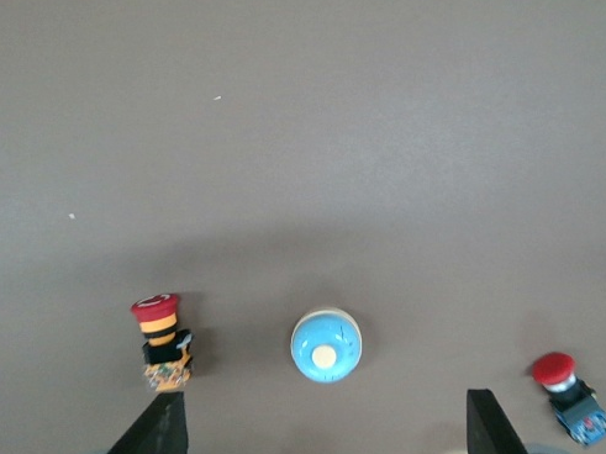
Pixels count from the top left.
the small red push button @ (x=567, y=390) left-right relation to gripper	right
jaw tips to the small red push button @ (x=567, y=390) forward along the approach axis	24 centimetres
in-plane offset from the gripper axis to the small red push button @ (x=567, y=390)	20 centimetres to the right, 11 centimetres down
